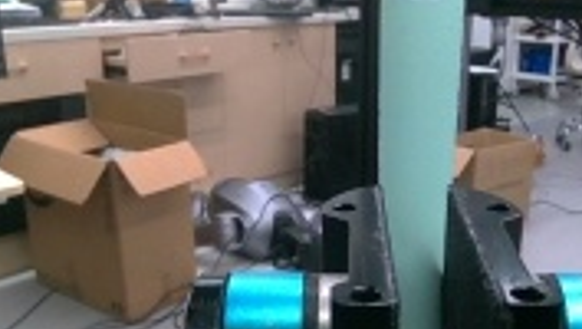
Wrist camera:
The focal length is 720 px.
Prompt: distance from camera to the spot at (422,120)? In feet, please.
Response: 0.3

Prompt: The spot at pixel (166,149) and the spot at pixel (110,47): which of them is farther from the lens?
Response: spot at pixel (110,47)

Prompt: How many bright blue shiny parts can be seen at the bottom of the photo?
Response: Two

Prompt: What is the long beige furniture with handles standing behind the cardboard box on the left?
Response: It is a row of cabinets with drawers under a countertop.

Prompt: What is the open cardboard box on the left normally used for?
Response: Packing, shipping or storing things

